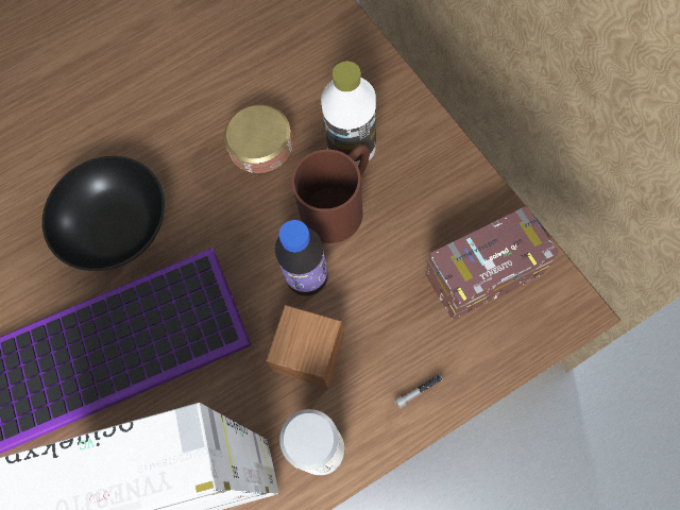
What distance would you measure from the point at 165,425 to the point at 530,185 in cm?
98.5

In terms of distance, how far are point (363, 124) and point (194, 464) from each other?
0.44 metres

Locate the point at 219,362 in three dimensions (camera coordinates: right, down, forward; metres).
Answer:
(-0.139, 0.125, 0.743)

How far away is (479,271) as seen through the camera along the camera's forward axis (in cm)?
69.0

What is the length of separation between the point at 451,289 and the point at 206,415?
327mm

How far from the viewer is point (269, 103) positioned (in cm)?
86.4

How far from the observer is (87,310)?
75.7 cm

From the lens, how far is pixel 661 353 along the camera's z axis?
5.337 feet

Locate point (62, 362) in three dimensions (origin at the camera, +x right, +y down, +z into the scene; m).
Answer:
(-0.321, 0.125, 0.736)

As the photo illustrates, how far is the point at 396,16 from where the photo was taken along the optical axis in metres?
1.37

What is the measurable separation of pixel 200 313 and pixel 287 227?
0.564 feet

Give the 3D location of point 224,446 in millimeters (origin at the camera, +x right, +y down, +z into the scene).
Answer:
(-86, 143, 480)

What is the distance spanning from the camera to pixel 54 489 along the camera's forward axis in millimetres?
421

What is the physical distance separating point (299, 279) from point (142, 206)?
247mm

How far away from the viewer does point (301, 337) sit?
68.3cm

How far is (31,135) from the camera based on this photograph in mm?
869

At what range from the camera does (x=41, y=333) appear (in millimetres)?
750
